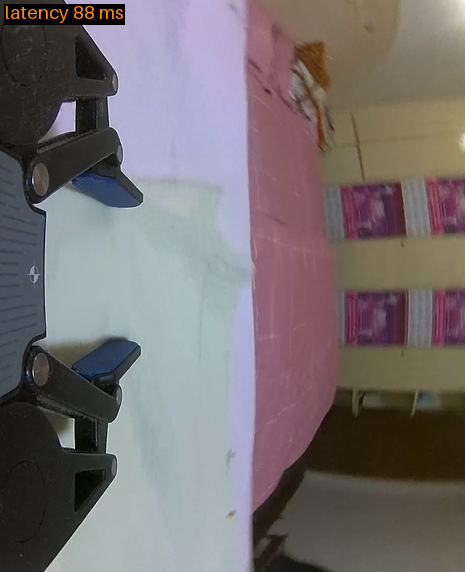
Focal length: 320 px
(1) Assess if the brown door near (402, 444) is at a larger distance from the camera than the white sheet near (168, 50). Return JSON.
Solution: {"result": true}
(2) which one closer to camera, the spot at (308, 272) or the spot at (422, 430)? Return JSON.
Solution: {"result": "spot at (308, 272)"}
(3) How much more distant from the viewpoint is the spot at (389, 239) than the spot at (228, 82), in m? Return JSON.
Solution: {"result_m": 1.73}
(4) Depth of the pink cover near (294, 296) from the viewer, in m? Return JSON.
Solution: {"result_m": 1.21}
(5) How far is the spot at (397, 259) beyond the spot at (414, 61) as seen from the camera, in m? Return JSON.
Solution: {"result_m": 0.73}
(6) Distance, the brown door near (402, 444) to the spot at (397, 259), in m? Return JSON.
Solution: {"result_m": 1.68}
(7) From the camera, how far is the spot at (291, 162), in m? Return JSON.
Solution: {"result_m": 1.37}
